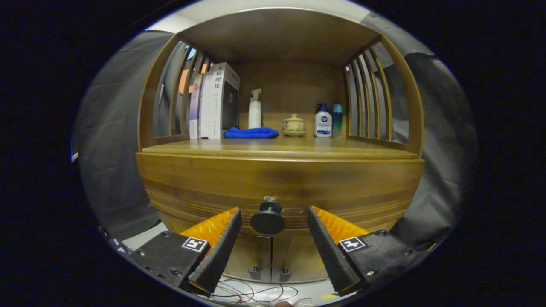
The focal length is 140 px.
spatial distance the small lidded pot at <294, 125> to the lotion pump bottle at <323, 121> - 0.110 meters
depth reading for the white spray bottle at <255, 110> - 0.439 meters
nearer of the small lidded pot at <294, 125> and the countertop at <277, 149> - The countertop
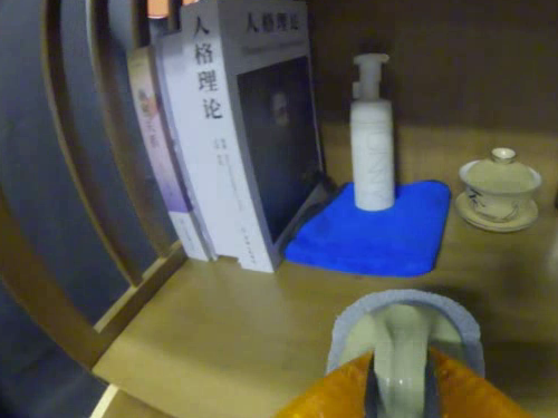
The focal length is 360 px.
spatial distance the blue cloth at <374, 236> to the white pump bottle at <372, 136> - 0.117 meters
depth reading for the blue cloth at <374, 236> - 0.303 meters
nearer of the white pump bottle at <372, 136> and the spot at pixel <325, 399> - The spot at pixel <325, 399>
